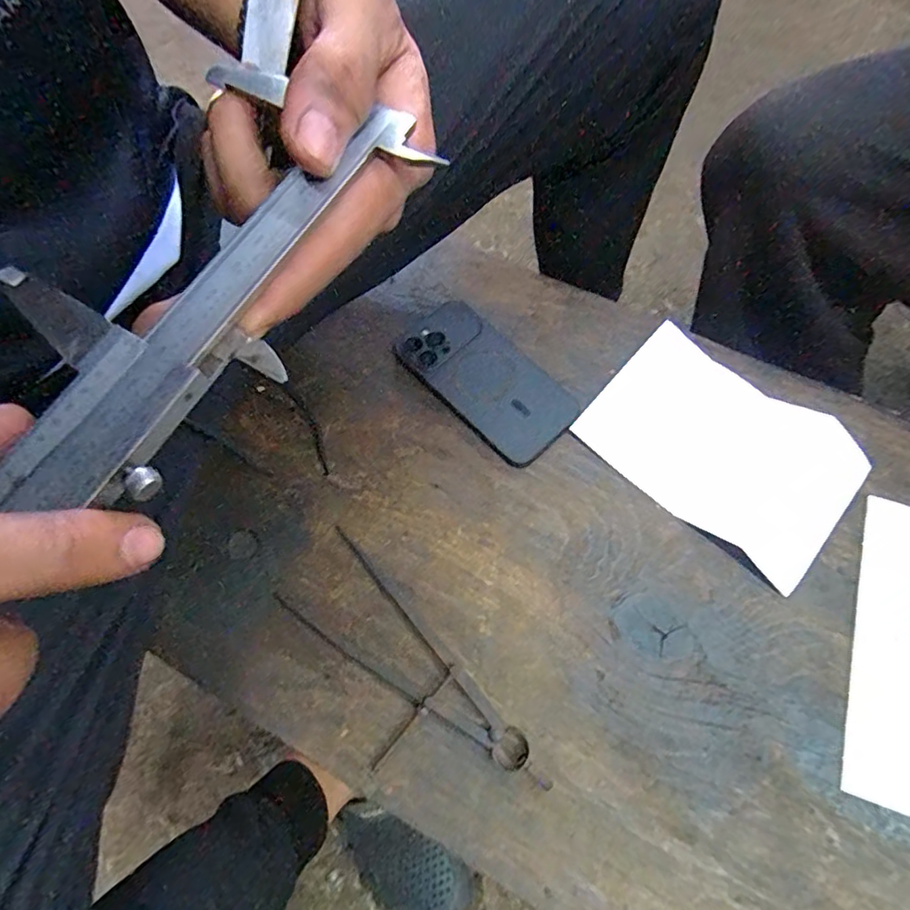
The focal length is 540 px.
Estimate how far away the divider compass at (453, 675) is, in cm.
39.3
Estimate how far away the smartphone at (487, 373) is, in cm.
48.3
